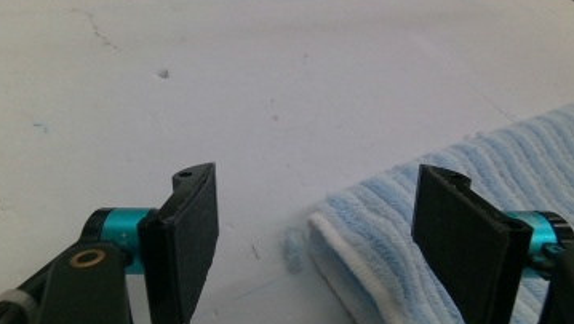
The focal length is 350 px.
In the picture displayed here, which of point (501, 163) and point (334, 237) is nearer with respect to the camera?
point (334, 237)

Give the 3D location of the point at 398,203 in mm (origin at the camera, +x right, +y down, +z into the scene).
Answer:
(36, 14, 113)

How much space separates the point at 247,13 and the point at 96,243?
0.643 ft

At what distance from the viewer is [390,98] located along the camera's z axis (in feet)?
0.66

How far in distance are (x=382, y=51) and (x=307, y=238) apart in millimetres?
161

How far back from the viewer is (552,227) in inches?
2.73

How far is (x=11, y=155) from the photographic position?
12.0 cm

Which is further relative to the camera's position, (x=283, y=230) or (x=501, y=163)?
(x=501, y=163)

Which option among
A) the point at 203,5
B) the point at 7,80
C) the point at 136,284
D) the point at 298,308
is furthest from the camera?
the point at 203,5

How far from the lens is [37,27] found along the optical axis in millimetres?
169

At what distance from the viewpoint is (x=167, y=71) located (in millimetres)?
170

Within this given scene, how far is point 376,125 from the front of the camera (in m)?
0.18

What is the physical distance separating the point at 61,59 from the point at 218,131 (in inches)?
3.21

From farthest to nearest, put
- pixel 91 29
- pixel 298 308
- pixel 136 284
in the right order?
1. pixel 91 29
2. pixel 298 308
3. pixel 136 284

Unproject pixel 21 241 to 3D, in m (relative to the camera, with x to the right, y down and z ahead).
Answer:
(-0.080, 0.024, 0.102)

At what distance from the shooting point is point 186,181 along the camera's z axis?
85mm

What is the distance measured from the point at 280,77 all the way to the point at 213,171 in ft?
0.35

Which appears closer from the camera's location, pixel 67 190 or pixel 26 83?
pixel 67 190

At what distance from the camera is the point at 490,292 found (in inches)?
2.63

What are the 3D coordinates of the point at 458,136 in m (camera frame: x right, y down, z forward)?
(0.094, -0.014, 0.191)

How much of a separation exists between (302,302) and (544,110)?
22.7 centimetres

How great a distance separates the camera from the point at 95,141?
0.13 meters

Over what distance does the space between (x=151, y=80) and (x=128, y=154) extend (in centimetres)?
4.7
